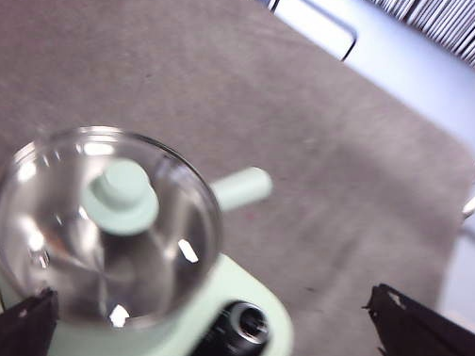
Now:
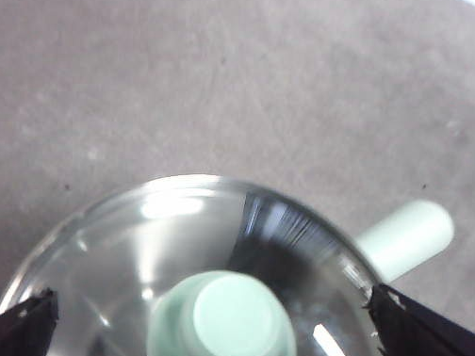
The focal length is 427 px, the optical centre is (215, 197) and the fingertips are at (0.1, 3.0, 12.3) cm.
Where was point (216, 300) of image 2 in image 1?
[118, 169]
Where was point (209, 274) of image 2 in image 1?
[116, 162]
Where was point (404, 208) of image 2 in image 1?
[244, 171]
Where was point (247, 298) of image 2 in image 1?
[133, 170]
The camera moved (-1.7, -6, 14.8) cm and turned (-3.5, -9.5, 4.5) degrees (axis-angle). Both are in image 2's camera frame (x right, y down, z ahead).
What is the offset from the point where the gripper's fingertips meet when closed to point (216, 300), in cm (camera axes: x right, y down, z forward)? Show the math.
Same point in image 1: (118, 169)
Lens distortion: small
Corrected for the turn = (118, 169) rotated by (3.5, 9.5, -4.5) degrees = (187, 148)
Disparity in y = 148 - 300 = -152 px
Pixels from centre = 148 - 197 = -49 px
Depth = (focal length · move down - pixels from centre · move ahead) / disparity = (427 · (-6) - (-49) · 14.8) / (-152) = (-2562 - (-725.2)) / (-152) = -1836.8 / (-152) = 12.1 cm
Right of the camera = (x - centre x) · depth / focal length = (216 - 215) · 12.1 / 427 = 0.0 cm
Down from the camera = (y - centre y) · depth / focal length = (300 - 197) · 12.1 / 427 = 2.9 cm
Offset = (right, down, depth) - fingertips = (0.0, 2.9, 12.1) - (0.1, 3.0, 12.3) = (-0.1, -0.1, -0.2) cm
Between the fingers? yes
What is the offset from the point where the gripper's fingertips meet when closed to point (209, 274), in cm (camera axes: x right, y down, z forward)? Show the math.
Same point in image 1: (116, 162)
Lens distortion: small
Corrected for the turn = (116, 162) rotated by (3.5, 9.5, -4.5) degrees = (185, 142)
Disparity in y = 142 - 274 = -132 px
Pixels from centre = 142 - 197 = -55 px
Depth = (focal length · move down - pixels from centre · move ahead) / disparity = (427 · (-6) - (-55) · 14.8) / (-132) = (-2562 - (-814)) / (-132) = -1748 / (-132) = 13.2 cm
Right of the camera = (x - centre x) · depth / focal length = (209 - 215) · 13.2 / 427 = -0.2 cm
Down from the camera = (y - centre y) · depth / focal length = (274 - 197) · 13.2 / 427 = 2.4 cm
Offset = (right, down, depth) - fingertips = (-0.2, 2.4, 13.2) - (0.1, 3.0, 12.3) = (-0.3, -0.6, 0.9) cm
Between the fingers? maybe
